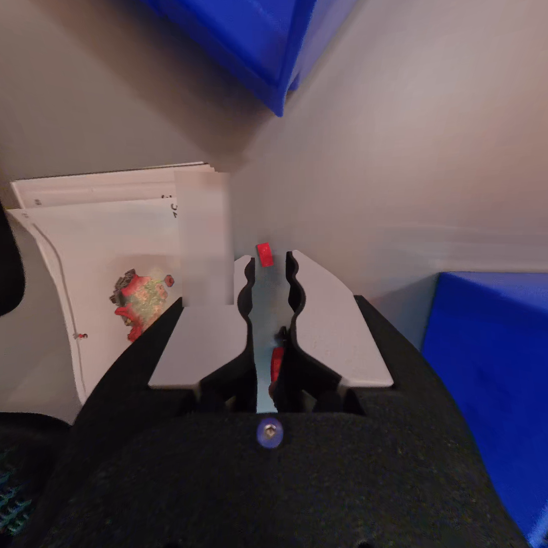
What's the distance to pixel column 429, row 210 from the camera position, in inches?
5.9 in
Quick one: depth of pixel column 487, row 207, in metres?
0.147 m
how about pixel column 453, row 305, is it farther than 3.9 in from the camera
yes
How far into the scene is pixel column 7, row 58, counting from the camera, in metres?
0.127 m
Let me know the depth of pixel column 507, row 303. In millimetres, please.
107 mm
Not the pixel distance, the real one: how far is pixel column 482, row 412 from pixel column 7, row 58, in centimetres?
31.5 cm
